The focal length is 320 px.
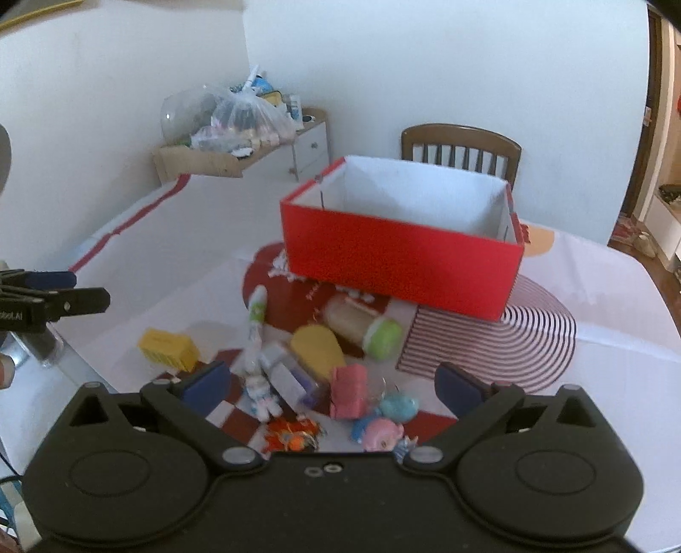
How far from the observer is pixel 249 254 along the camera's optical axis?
0.485 metres

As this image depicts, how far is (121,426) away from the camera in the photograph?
0.187ft

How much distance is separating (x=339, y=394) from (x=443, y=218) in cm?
34.9

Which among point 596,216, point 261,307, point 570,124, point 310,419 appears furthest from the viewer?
point 596,216

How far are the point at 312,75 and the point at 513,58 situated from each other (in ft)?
2.509

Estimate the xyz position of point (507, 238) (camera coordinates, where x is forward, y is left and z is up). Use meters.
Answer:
(0.352, -0.216, 0.067)

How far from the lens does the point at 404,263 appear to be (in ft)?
1.113

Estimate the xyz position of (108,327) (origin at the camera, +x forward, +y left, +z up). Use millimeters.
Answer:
(387, 342, -54)

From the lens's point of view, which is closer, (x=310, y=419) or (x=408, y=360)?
(x=310, y=419)

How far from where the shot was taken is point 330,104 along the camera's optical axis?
1107 mm

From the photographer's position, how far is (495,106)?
2.875 feet

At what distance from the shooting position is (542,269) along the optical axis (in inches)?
16.45

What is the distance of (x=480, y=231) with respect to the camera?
477 mm

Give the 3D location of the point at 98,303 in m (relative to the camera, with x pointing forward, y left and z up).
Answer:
(0.182, 0.171, -0.008)

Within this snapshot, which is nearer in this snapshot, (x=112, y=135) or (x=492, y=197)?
(x=492, y=197)

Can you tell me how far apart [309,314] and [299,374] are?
114 millimetres

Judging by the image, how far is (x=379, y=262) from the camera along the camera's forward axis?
352 millimetres

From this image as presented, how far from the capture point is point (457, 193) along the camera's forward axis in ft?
1.507

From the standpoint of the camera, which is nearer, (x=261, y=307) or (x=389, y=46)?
(x=261, y=307)

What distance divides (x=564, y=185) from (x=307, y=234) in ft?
3.735

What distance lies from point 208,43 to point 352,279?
3.651 feet

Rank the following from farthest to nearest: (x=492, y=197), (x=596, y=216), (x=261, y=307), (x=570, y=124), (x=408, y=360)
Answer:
1. (x=596, y=216)
2. (x=570, y=124)
3. (x=492, y=197)
4. (x=261, y=307)
5. (x=408, y=360)

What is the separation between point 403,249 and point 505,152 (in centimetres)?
92.6
